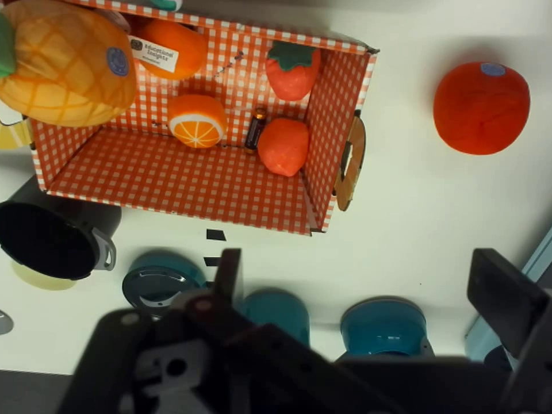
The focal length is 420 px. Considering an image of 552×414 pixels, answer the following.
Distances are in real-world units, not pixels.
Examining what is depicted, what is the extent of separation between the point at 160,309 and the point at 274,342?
1.817 feet

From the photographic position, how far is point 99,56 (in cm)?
27.9

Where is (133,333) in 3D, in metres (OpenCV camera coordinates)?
(-0.034, 0.030, 0.101)

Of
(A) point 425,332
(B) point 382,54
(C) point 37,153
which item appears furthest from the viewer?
(A) point 425,332

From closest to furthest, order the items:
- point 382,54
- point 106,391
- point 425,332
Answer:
point 106,391 → point 382,54 → point 425,332

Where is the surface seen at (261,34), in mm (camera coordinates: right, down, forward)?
(-10, -121, 294)

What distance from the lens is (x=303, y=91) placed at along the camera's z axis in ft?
1.208

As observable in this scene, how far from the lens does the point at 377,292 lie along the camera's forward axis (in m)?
0.605

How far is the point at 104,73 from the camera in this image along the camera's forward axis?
0.286 m

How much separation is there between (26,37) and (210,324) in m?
0.232

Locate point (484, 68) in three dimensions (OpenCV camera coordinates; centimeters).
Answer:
(17.6, -11.7, 35.9)

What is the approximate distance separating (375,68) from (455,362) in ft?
1.140

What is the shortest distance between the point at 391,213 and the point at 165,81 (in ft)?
0.970

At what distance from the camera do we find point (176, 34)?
34.1 centimetres

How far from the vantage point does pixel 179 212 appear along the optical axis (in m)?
0.391

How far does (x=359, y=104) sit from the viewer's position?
32.2 centimetres

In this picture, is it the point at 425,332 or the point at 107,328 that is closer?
the point at 107,328

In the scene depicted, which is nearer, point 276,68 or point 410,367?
point 410,367

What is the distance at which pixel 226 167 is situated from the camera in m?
0.433

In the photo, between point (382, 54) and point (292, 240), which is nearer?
point (382, 54)

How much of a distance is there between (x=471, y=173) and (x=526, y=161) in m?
0.055

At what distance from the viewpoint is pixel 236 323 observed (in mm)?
105

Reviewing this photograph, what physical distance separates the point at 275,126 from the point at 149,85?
13.0cm
